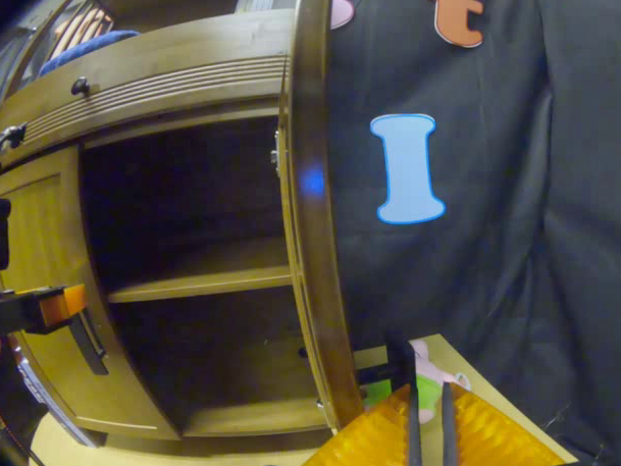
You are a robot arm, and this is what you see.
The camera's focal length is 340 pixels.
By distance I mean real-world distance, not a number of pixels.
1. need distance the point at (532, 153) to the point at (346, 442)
97.2 centimetres
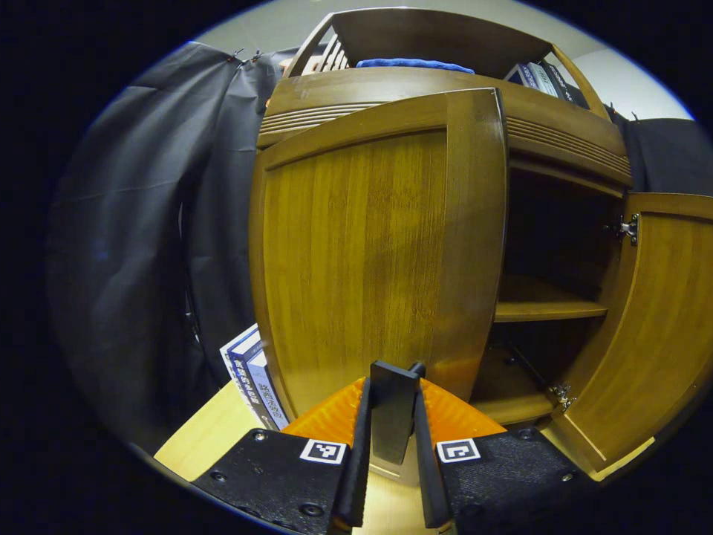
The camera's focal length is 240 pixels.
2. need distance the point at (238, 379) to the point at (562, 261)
69.7 centimetres
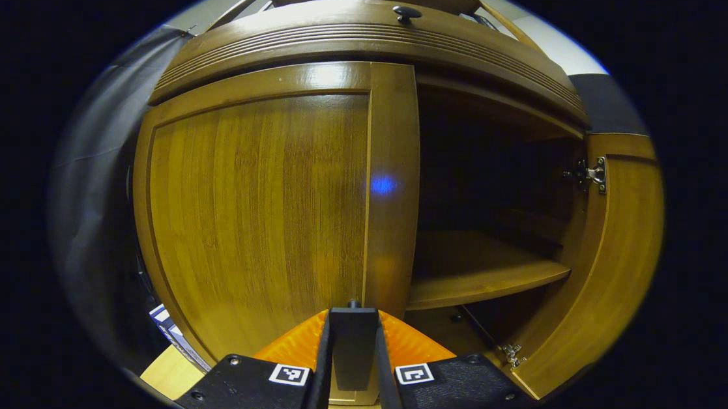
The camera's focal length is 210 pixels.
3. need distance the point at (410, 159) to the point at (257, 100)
11.9 centimetres
